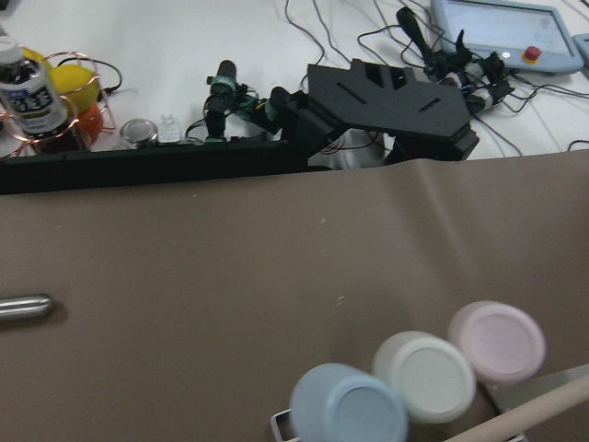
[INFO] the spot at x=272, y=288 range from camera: 19.3 inches
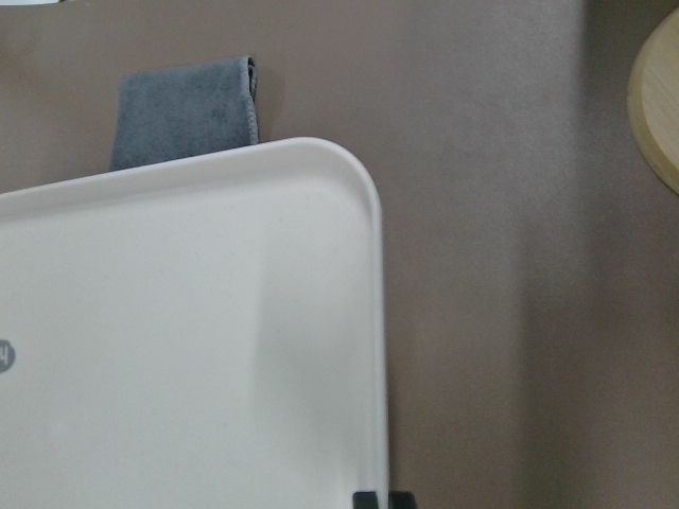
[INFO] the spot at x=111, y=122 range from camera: 16.4 inches
